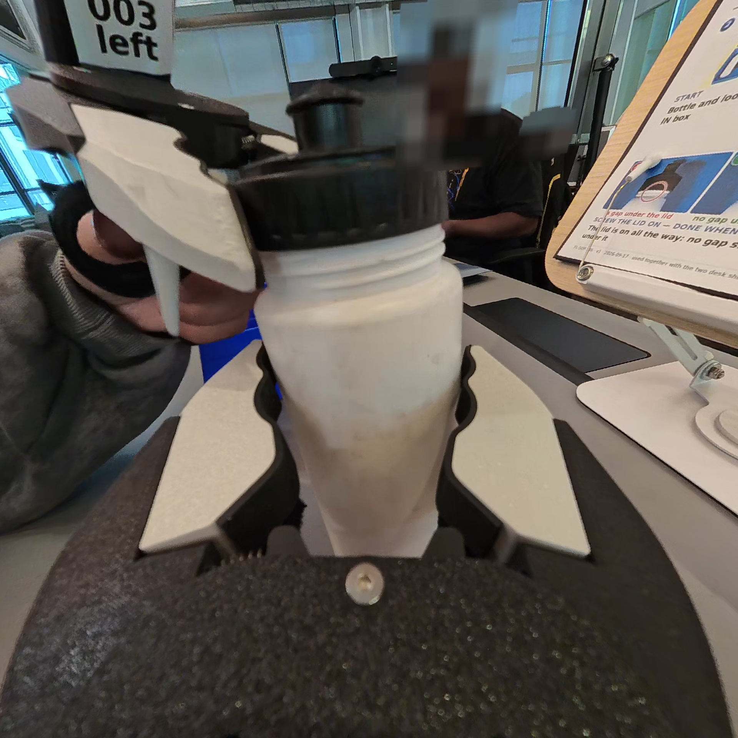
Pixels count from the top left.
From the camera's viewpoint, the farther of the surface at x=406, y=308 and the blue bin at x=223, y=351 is the blue bin at x=223, y=351.
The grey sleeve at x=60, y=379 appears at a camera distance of 21 centimetres.
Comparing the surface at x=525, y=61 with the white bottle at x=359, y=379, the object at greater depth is the surface at x=525, y=61.
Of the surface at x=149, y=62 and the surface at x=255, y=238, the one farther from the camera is the surface at x=149, y=62.
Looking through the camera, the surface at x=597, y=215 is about 25 centimetres away.
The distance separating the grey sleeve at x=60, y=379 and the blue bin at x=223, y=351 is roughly 13 centimetres.
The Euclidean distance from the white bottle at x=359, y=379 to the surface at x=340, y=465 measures 4 centimetres.
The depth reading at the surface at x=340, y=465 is 11 centimetres.
